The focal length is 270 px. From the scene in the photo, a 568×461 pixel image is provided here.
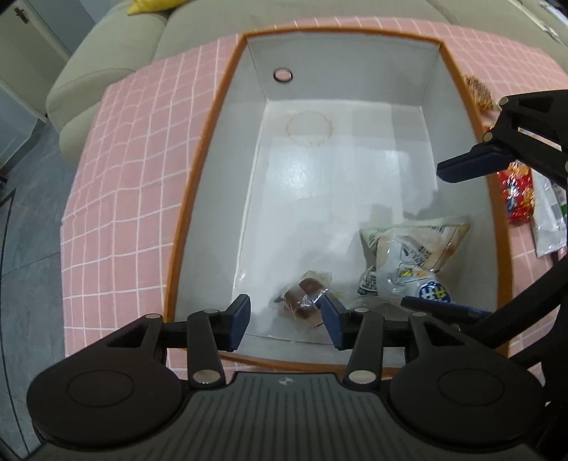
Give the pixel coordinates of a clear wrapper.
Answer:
[549,220]

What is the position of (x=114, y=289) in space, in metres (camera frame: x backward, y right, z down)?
(-0.274, -0.210, 0.064)

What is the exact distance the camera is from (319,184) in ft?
0.89

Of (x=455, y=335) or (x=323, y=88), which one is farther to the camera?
(x=323, y=88)

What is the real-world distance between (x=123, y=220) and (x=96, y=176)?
0.12m

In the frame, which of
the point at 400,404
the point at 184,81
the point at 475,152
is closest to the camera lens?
the point at 400,404

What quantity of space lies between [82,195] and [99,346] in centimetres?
39.5

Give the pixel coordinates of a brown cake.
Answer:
(305,296)

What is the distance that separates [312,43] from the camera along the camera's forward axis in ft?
0.72

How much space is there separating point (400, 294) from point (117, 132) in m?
0.46

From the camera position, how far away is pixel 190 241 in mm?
167

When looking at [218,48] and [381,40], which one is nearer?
[381,40]

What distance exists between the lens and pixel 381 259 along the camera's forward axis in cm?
17.4

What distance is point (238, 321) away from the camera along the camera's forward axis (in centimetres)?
12.0

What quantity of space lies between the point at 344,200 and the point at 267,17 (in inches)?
17.36

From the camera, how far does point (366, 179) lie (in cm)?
26.5

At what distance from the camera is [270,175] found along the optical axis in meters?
0.28

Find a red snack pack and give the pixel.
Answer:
(517,193)

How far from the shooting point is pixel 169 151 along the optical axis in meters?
0.32

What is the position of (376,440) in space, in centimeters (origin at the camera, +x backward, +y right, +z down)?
(-3.7, 1.7, 3.9)
